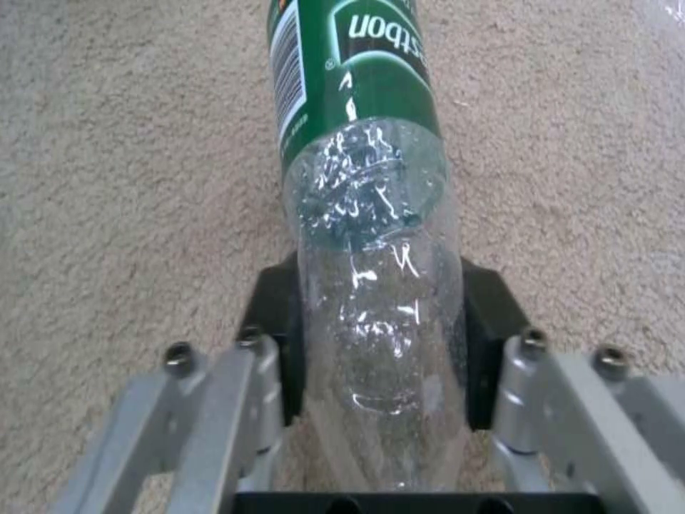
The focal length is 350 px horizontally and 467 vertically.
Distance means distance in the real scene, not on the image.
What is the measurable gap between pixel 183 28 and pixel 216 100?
3.9 cm

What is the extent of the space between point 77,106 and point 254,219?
0.305ft

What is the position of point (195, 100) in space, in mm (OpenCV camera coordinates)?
(-72, -56, 165)

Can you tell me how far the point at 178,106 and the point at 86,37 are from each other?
0.057 meters

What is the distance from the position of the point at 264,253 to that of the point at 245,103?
0.060 metres

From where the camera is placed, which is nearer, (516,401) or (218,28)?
(516,401)

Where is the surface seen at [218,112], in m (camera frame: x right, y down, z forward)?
(-0.060, -0.052, 0.164)

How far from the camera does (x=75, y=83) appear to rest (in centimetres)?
16.2

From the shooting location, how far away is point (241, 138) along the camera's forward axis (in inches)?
6.36

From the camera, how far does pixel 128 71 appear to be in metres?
0.167

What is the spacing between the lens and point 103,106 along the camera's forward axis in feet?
0.523

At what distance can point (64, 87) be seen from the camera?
0.527ft

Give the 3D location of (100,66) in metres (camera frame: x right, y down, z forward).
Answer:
(-0.118, -0.069, 0.166)

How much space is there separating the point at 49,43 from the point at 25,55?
11mm

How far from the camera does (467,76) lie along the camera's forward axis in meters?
0.181

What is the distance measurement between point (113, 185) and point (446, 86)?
0.161 meters

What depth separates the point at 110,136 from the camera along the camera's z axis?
156mm

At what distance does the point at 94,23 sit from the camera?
173 millimetres

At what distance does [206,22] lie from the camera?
0.180 meters

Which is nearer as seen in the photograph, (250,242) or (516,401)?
(516,401)
